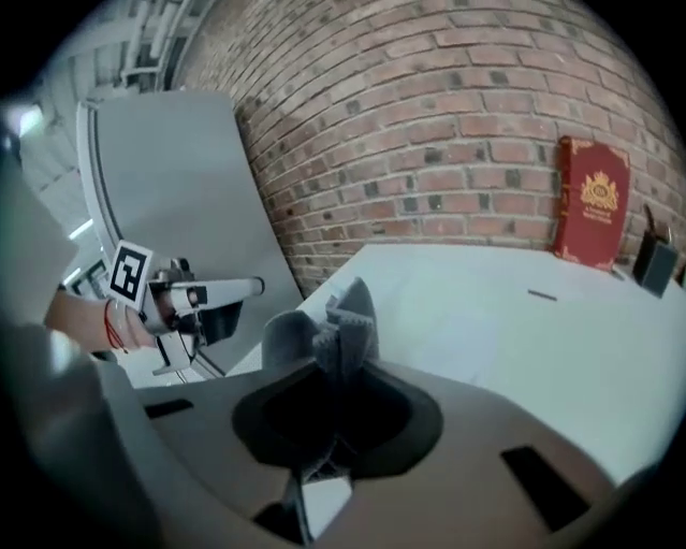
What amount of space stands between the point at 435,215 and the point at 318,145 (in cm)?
40.6

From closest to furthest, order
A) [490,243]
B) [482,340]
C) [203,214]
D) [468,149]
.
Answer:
[482,340] → [468,149] → [490,243] → [203,214]

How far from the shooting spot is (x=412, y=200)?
1.279 ft

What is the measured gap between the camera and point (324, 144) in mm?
413

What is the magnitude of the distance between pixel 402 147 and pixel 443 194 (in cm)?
15.8

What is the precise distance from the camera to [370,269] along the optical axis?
0.391 m

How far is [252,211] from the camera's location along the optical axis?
562 mm

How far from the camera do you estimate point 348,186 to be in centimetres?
45.9

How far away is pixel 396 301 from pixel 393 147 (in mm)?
376

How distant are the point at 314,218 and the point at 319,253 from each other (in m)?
0.150

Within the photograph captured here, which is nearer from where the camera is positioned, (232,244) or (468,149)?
(468,149)

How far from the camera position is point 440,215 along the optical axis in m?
0.372

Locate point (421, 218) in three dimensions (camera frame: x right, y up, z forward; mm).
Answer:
(214, 154, 404)

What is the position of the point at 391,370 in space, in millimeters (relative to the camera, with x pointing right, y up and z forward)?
(28, -56, 84)

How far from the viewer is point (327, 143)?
40.8cm

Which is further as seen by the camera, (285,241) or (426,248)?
(285,241)

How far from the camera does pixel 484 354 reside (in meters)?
0.149

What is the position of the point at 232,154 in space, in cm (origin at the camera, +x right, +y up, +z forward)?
(-41.2, 44.8, 45.2)

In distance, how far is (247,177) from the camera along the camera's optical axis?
522 mm

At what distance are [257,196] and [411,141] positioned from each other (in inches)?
22.55

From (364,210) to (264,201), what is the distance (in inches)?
19.66

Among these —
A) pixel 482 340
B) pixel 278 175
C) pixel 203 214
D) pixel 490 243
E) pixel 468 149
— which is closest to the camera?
pixel 482 340

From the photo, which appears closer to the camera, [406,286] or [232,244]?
[406,286]
